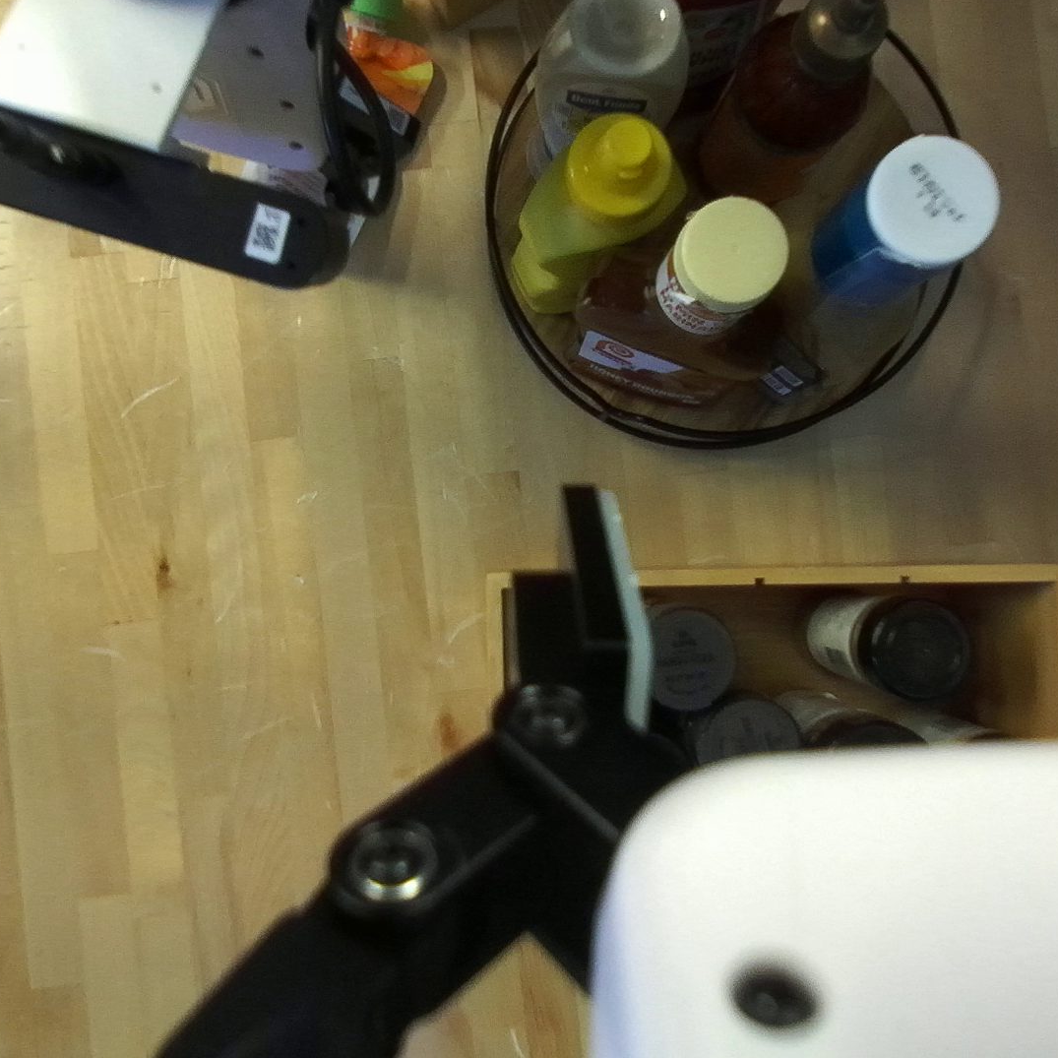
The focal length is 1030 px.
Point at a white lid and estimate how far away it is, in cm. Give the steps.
Position in the image: (934, 181)
Edges: (882, 243), (984, 158)
Span in pixels = √((984 - 882)² + (243 - 158)²) = 133 px
Physical span ≈ 4.2 cm
Distance = focal length × physical span / span in pixels = 1030 × 4.2 / 133 = 32.5 cm
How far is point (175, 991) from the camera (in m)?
0.54
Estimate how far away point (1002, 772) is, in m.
0.09
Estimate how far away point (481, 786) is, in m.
0.11
